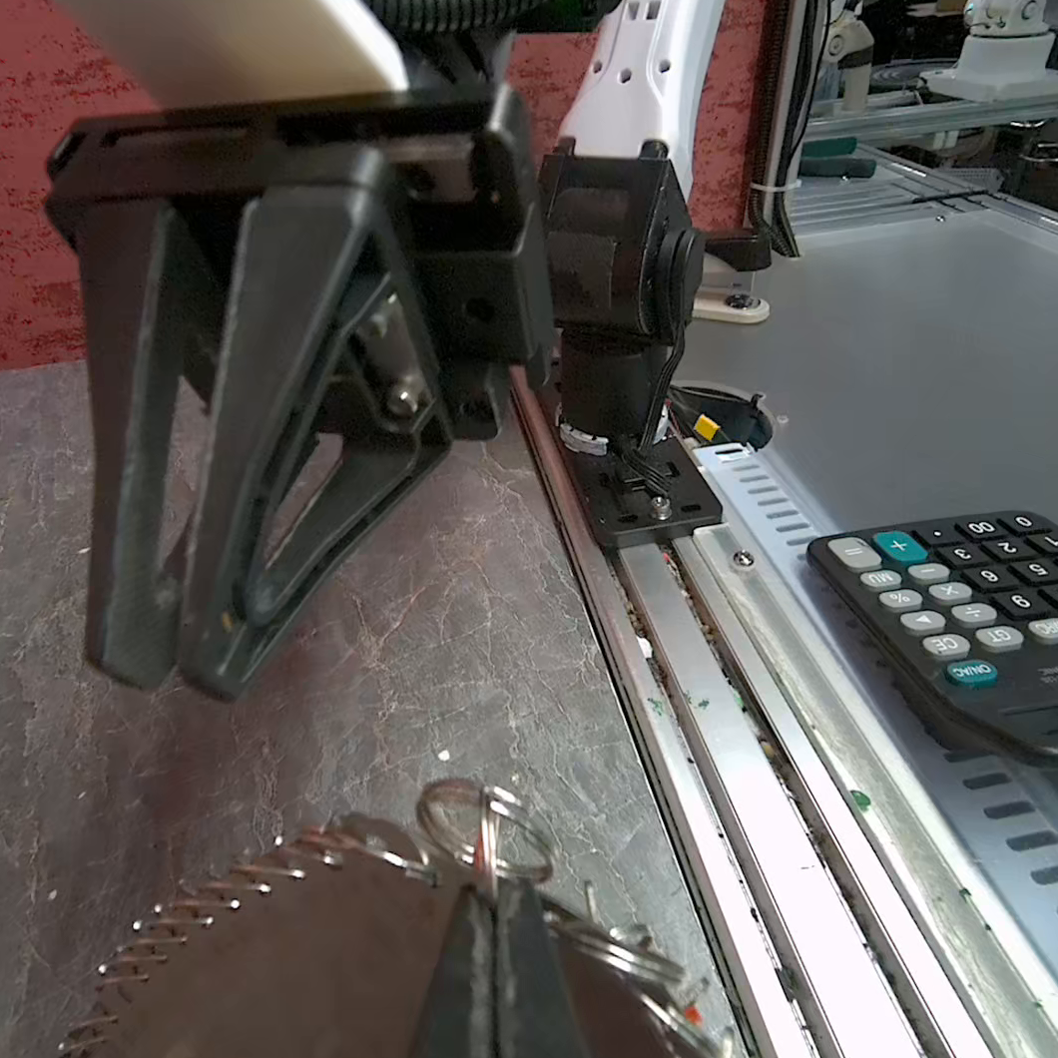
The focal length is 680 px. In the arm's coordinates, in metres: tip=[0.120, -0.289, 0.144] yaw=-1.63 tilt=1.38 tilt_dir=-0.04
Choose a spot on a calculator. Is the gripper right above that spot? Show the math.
Calculator: pixel (1051, 665)
Spot straight below the gripper: below the picture
Error right in the picture ~ 0.197 m
Error up in the picture ~ 0.123 m
Picture right, in the arm's axes = (cos(yaw), sin(yaw)) = (cos(-1.63), sin(-1.63)) = (-0.059, -0.998)
Picture up, in the arm's axes = (-sin(yaw), cos(yaw)) = (0.998, -0.059)
Move = error right * picture right + error up * picture up = 0.197 * (-0.059, -0.998) + 0.123 * (0.998, -0.059) = (0.111, -0.204) m
Target = tip + move = (0.120, -0.289) + (0.111, -0.204) = (0.231, -0.493) m
Length of the move = sqrt(0.111**2 + (-0.204)**2) = 0.232 m
Lined up (within 0.02 m)? 0.232 >= 0.02, so no
